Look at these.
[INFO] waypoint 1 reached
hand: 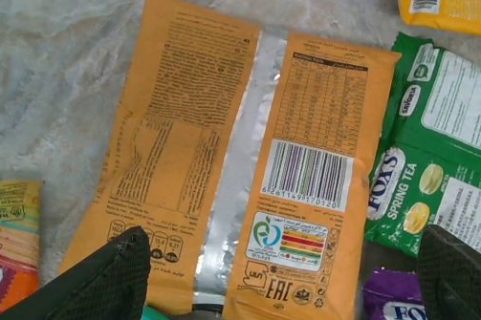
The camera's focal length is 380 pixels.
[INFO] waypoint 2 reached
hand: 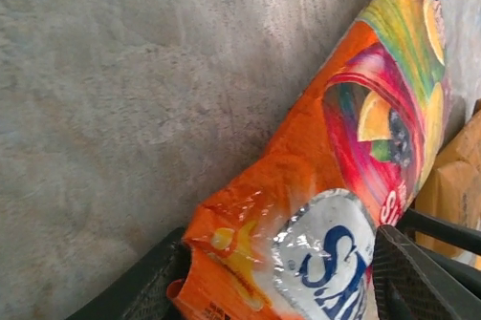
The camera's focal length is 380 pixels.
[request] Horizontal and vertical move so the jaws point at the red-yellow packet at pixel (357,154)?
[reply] Right by 2.1 centimeters and up by 1.4 centimeters.
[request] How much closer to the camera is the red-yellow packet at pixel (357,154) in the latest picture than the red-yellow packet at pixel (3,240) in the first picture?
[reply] 8.4 centimeters.
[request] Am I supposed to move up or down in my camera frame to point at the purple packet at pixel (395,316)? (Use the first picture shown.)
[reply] Down.
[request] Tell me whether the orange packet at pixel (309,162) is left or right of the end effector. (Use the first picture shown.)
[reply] Right.
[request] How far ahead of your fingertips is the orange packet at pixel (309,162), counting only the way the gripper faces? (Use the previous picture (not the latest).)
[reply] 9.4 centimeters.
